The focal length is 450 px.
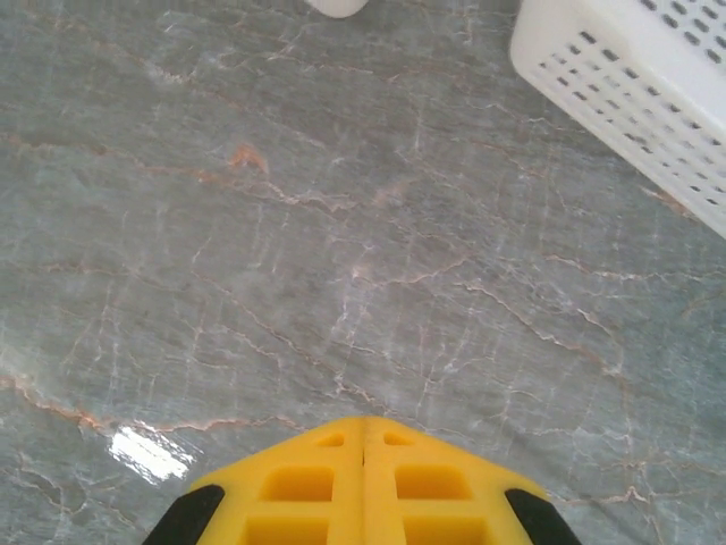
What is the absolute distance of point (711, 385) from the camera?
0.25m

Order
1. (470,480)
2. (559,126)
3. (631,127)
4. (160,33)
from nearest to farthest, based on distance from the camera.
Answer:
(470,480), (631,127), (160,33), (559,126)

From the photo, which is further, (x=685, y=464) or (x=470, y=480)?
(x=685, y=464)

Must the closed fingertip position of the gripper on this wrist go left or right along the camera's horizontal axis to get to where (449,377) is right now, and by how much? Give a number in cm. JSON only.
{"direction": "right", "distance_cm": 4.7}

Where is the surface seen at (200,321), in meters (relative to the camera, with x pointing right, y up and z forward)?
(-0.078, -0.024, 0.219)

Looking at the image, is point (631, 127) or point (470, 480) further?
point (631, 127)

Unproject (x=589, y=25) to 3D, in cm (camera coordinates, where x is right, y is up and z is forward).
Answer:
(8.1, 8.7, 15.5)

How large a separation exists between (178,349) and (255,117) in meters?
0.12

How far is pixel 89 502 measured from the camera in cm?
21.1

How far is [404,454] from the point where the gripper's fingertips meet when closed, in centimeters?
2.1

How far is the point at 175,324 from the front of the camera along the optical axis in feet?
0.72

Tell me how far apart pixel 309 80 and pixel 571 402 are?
22.0cm

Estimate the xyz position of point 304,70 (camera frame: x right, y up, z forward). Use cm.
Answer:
(-2.7, 10.4, 22.9)

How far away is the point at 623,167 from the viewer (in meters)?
0.25

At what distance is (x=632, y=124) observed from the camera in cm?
19.5

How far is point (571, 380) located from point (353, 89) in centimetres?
19.4

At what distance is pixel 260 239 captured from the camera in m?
0.22

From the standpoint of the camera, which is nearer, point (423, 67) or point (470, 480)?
point (470, 480)

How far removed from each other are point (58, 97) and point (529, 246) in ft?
0.82

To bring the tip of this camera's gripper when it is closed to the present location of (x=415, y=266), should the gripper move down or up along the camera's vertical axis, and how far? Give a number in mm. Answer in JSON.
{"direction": "up", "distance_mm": 39}

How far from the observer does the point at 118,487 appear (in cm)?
21.3

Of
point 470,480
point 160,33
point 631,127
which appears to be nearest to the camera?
point 470,480

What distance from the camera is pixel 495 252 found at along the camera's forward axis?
23.7 cm

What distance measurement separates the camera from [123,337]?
215 millimetres

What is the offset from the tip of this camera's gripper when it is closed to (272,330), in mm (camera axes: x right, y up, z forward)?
(-44, 6, 130)

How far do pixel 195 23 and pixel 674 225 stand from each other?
0.28m

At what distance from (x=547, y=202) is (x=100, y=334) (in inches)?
9.40
